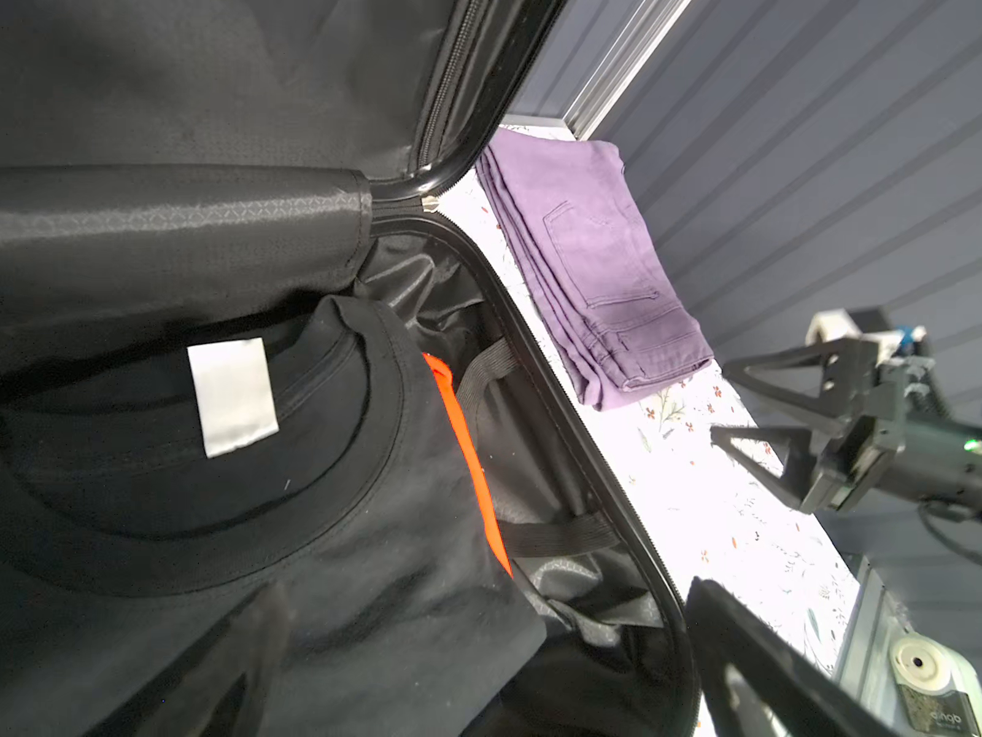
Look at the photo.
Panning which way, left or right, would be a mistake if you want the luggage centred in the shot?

right

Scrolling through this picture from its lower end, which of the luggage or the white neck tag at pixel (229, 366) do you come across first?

the white neck tag

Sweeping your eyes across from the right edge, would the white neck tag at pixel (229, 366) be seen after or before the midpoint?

after

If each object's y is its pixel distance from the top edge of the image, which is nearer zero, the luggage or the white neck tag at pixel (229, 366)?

the luggage

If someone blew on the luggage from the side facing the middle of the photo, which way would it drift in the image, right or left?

left

